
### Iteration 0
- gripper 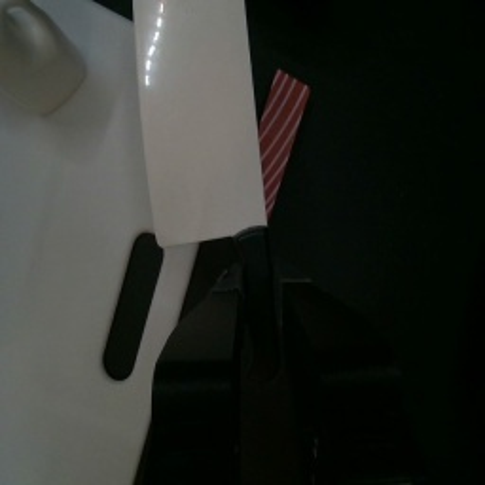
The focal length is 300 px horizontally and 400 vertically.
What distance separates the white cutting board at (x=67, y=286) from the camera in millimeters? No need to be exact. 206 mm
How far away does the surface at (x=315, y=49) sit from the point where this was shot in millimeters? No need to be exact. 211 mm

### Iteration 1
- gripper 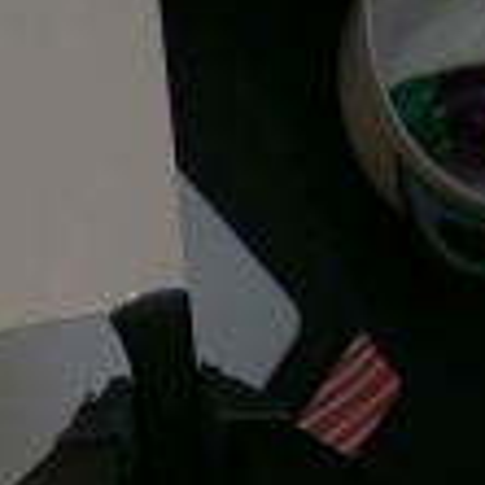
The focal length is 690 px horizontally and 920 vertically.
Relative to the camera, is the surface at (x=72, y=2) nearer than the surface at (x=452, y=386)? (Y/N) Y

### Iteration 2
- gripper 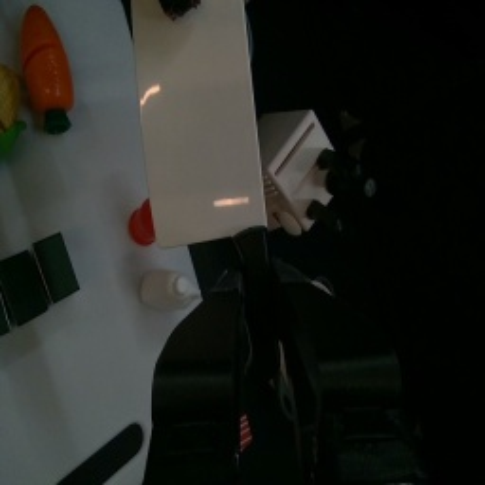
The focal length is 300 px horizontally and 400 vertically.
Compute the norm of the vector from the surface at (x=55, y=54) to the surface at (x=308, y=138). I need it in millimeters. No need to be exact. 240 mm
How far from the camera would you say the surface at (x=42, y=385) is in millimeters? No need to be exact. 242 mm
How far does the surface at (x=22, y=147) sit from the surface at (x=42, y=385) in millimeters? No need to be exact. 156 mm
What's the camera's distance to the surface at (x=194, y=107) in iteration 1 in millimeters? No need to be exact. 329 mm
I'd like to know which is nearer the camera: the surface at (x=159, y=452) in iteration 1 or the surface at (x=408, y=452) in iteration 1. The surface at (x=159, y=452) in iteration 1
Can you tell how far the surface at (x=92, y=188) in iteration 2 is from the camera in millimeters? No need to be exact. 293 mm
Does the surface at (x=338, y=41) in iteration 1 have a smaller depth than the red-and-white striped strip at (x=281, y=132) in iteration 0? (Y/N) N
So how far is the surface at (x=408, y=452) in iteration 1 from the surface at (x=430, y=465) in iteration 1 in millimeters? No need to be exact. 11 mm
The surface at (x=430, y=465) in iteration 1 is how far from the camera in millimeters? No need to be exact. 314 mm
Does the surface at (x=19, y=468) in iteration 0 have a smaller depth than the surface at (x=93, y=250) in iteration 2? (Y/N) Y
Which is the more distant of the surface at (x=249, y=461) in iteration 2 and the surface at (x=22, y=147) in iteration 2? The surface at (x=249, y=461) in iteration 2
